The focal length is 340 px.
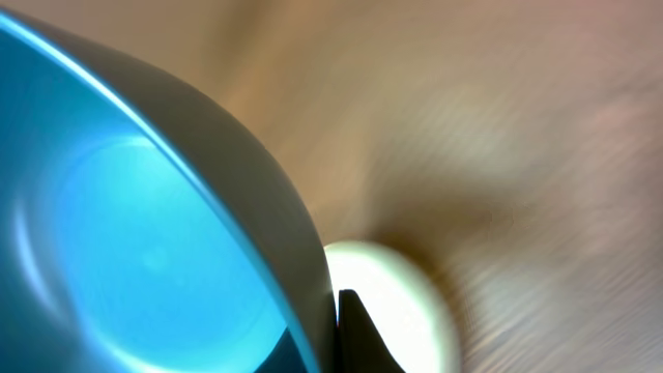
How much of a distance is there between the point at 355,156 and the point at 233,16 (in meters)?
0.237

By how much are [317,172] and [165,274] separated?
0.290 metres

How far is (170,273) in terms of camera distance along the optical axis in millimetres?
133

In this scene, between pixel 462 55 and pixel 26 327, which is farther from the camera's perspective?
pixel 462 55

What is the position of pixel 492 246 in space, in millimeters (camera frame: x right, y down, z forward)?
(148, 55, 301)

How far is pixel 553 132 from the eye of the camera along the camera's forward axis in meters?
0.280

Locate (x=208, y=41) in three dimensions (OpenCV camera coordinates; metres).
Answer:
(-0.154, -0.184, 0.429)

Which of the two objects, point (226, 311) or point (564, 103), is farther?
point (564, 103)

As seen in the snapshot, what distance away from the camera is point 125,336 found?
0.472 feet

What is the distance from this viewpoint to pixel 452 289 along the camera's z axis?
31.8 centimetres

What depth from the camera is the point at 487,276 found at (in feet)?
0.992

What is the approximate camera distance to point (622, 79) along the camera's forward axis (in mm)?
257

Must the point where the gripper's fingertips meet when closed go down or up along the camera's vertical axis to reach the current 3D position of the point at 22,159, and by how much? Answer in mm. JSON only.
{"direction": "up", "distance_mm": 45}

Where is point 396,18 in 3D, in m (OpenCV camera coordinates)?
(0.074, -0.183, 0.366)

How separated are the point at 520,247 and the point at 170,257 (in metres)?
0.278

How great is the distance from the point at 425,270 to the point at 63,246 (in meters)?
0.290

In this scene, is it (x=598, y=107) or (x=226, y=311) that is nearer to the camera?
(x=226, y=311)

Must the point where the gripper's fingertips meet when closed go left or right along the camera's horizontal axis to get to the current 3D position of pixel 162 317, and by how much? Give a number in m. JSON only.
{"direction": "left", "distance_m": 0.069}

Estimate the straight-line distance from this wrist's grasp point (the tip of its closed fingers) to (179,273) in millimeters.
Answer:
70

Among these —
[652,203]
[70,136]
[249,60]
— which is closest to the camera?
[70,136]

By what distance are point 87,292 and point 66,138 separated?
0.066m

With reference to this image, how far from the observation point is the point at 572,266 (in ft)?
0.879

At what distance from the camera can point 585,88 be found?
0.884ft

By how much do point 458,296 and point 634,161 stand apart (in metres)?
0.176

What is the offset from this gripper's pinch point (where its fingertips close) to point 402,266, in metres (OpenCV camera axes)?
(0.077, 0.049, 0.252)

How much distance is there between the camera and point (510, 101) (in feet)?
0.982

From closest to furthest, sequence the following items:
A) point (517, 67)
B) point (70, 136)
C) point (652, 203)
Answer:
point (70, 136) → point (652, 203) → point (517, 67)
